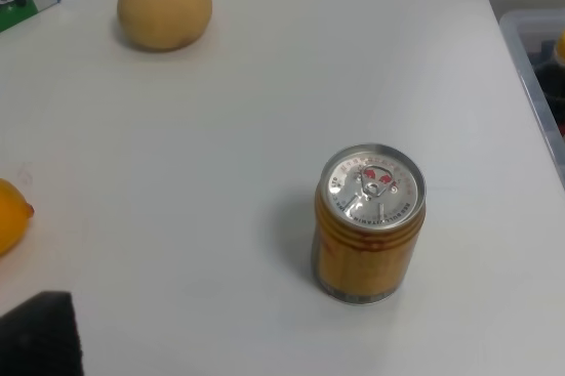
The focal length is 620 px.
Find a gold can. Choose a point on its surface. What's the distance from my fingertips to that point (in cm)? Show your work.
Where the fingertips would meet: pixel (350, 340), depth ≈ 12.0 cm
Gold can: pixel (368, 224), depth ≈ 33.5 cm
Forward = object depth - fingertip depth = 33.5 - 12.0 = 21.5 cm
Right of the fingertips ≈ 1.9 cm
Down from the fingertips ≈ -0.7 cm
Total distance = √(forward² + right² + down²) = √(21.5² + 1.9² + (-0.7)²) = 21.6 cm
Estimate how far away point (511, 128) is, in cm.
49.9
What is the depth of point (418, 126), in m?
0.496
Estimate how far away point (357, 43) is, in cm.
55.3
